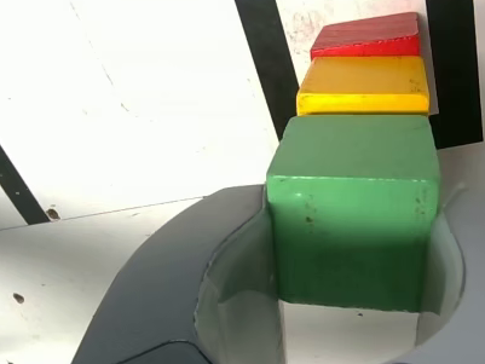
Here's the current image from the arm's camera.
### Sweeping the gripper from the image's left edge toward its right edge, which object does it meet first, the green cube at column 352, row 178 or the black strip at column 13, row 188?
The black strip.

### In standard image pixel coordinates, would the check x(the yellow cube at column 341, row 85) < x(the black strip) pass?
No.

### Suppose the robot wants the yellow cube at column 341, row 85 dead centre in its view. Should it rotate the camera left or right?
Right.

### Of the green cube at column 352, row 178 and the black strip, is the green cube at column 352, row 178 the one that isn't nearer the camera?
No.

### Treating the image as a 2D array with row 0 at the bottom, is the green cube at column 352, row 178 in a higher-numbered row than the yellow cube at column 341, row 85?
No.

